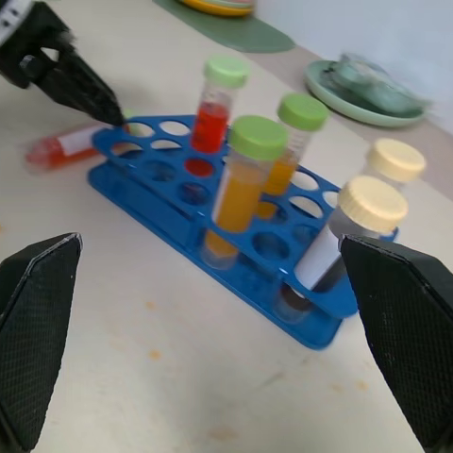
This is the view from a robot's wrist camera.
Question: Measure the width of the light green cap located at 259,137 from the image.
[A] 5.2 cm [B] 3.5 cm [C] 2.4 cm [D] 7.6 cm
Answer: B

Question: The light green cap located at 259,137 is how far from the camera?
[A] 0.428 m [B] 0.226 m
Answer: B

